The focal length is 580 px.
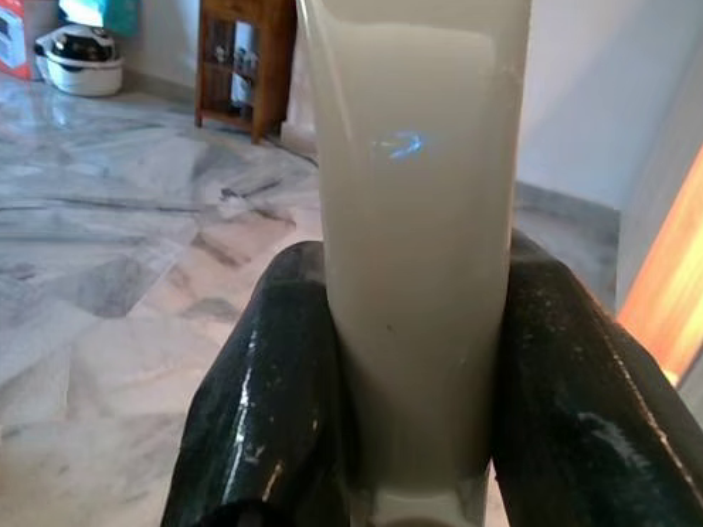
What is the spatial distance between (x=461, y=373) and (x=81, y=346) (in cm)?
129.9

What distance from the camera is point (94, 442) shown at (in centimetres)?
100.7

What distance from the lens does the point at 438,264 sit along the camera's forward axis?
0.06m

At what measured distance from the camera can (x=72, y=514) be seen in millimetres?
888

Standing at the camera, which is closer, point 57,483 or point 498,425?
point 498,425

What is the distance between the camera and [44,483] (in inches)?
36.35

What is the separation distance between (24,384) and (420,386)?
1236 mm

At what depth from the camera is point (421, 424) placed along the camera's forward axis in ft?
0.21

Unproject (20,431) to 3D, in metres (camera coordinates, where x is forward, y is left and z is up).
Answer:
(1.002, 0.585, -0.297)

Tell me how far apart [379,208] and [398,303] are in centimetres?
1.0

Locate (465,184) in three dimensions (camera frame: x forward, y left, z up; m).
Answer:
(0.058, -0.011, 0.008)

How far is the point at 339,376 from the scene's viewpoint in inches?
2.57

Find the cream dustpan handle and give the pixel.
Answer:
(415, 179)

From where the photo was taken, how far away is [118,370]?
3.831 ft

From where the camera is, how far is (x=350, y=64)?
0.06 meters

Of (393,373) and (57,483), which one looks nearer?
(393,373)
